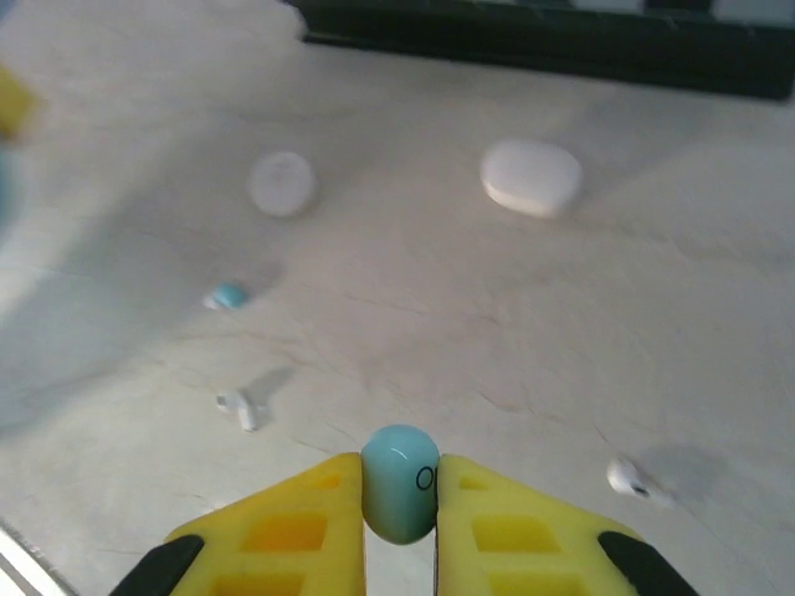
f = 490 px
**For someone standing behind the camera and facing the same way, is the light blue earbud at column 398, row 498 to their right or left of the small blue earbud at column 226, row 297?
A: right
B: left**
A

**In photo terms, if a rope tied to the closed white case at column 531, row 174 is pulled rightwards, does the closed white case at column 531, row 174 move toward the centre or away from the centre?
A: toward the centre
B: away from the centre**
B

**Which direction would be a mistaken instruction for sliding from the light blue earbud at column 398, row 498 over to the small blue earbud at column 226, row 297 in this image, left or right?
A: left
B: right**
B

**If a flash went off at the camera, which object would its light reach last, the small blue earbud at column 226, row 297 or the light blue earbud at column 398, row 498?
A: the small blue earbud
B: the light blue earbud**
A

